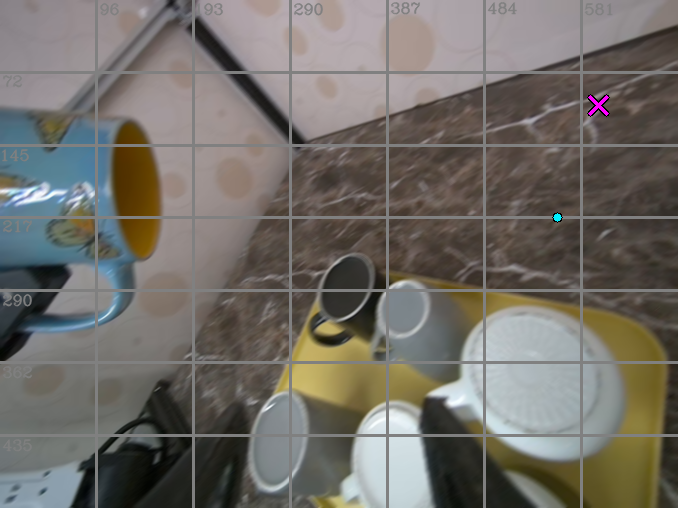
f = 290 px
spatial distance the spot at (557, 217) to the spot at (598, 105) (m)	0.156
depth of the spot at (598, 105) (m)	0.348
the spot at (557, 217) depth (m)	0.317
